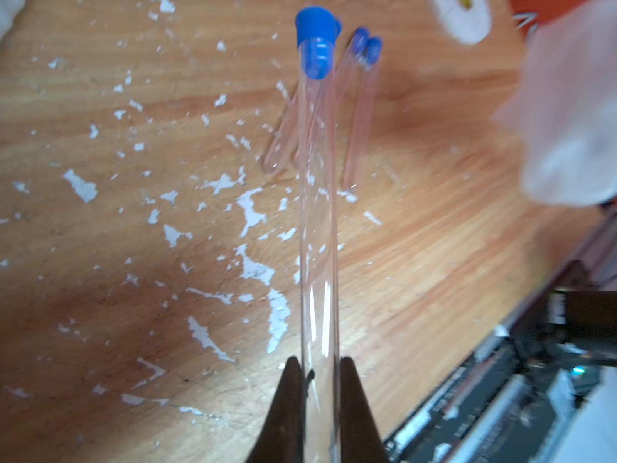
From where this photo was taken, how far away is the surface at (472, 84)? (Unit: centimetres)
33 cm

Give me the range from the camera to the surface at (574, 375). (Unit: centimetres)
30 cm

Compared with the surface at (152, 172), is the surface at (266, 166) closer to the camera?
No

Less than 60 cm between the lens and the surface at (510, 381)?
Yes

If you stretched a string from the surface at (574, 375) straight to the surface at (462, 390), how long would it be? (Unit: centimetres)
19 cm

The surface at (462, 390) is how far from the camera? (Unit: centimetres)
23 cm

